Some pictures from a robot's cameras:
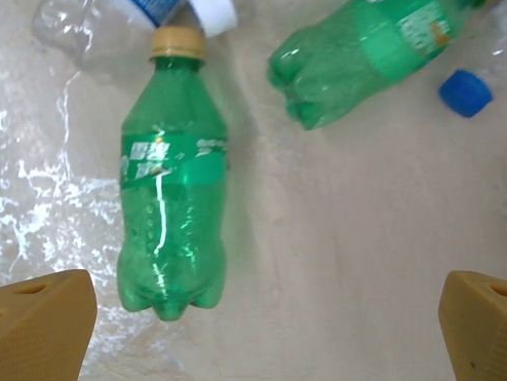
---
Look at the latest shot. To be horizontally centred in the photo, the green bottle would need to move right.
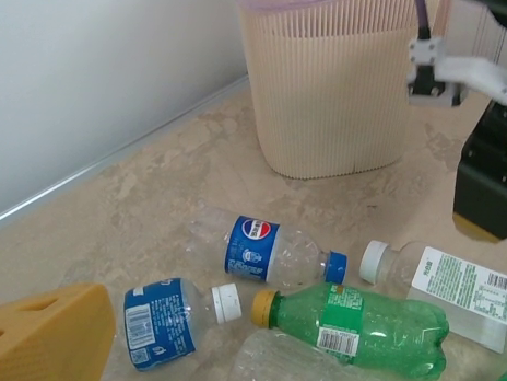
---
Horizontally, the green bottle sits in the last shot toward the right.
